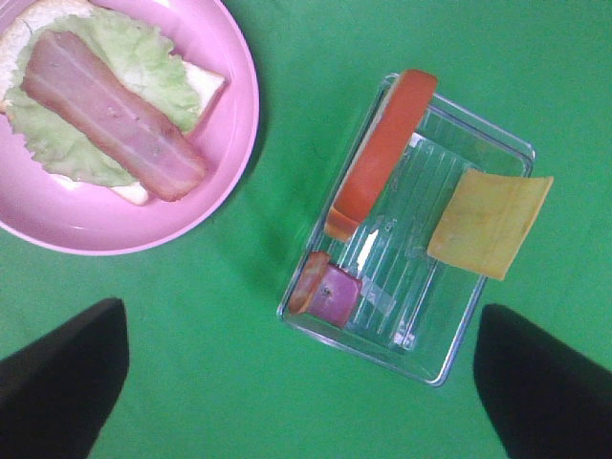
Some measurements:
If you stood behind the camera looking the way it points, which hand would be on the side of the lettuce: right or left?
left
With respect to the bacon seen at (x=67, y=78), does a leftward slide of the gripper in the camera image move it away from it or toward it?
toward it
